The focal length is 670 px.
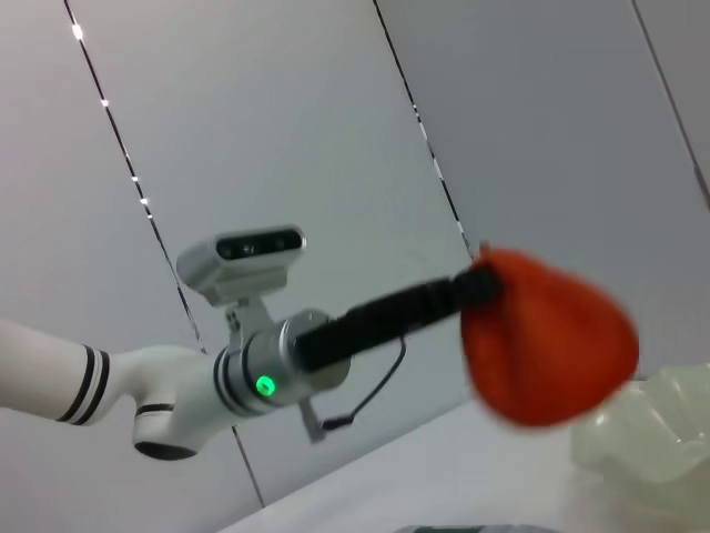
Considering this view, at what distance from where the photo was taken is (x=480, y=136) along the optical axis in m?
0.886

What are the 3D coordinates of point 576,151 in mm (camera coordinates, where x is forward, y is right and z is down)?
(747, 236, -128)

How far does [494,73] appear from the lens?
821mm

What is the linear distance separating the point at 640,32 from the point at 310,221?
478 millimetres

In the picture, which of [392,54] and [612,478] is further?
[392,54]

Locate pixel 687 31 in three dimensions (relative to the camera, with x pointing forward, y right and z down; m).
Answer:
(0.584, 0.280, -0.203)

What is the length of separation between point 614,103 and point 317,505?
54.4cm

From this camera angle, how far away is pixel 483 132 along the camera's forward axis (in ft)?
2.881

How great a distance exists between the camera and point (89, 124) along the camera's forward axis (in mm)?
857

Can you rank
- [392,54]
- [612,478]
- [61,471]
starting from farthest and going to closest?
[392,54], [61,471], [612,478]

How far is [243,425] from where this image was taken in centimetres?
88.6

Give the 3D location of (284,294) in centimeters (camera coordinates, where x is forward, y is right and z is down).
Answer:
(91.6, -10.6, 3.7)

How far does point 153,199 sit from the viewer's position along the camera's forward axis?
2.869 feet

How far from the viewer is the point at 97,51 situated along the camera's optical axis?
868 mm

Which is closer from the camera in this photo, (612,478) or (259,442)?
(612,478)

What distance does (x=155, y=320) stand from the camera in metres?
0.863

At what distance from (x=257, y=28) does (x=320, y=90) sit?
4.64 inches

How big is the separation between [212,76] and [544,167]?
0.454m

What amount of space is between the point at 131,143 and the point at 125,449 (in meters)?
0.385

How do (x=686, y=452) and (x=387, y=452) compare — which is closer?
(x=686, y=452)

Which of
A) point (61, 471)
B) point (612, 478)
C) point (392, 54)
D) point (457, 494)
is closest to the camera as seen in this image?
point (612, 478)

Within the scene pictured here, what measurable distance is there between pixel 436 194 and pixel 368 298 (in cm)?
18.8

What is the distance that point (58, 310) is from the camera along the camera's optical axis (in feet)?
2.710
